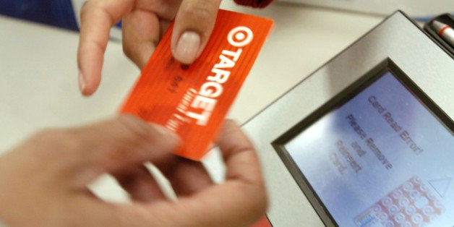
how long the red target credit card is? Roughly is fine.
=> 8 centimeters
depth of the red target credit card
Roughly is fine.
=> 34 centimeters
